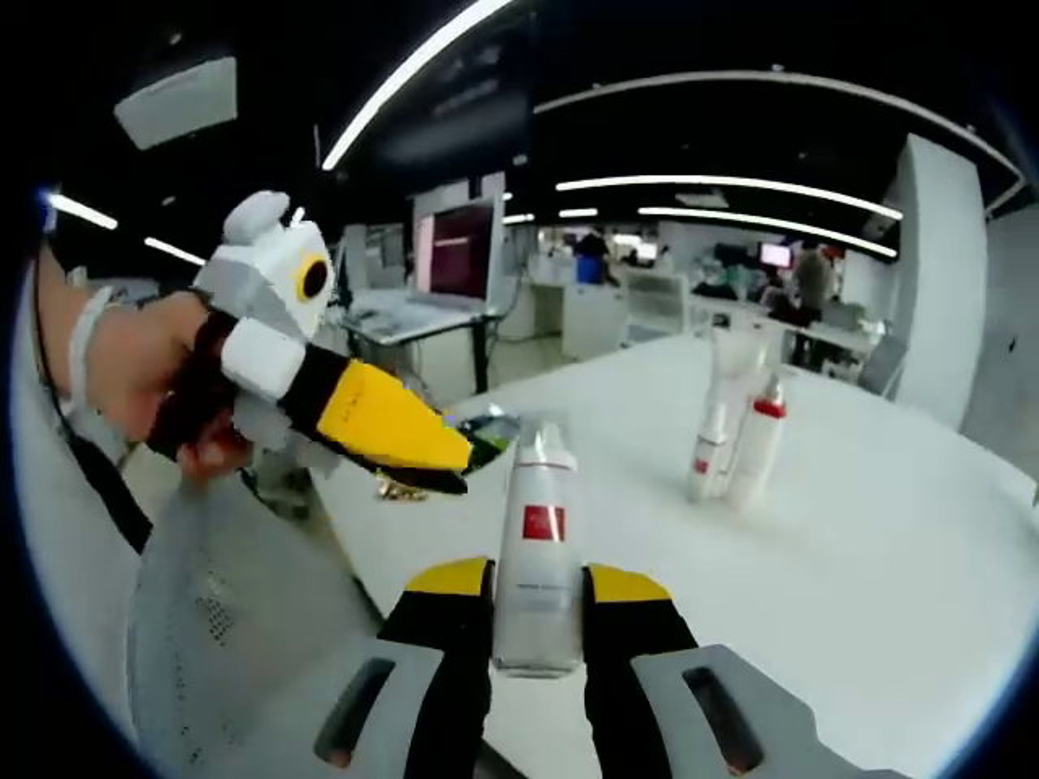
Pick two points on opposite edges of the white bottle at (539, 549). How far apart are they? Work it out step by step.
Physical span ≈ 2.4 cm
Endpoints: (500, 549), (577, 549)
Span in the image = 577 − 500 = 77 px
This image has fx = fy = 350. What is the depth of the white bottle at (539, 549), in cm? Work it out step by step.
Depth = focal length × physical span ÷ span in the image = 350 × 2.4 ÷ 77 = 10.9 cm
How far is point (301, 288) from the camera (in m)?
0.139
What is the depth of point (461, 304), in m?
0.724
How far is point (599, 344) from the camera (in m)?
2.813
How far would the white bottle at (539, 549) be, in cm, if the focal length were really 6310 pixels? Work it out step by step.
Depth = focal length × physical span ÷ span in the image = 6310 × 2.4 ÷ 77 = 196.7 cm
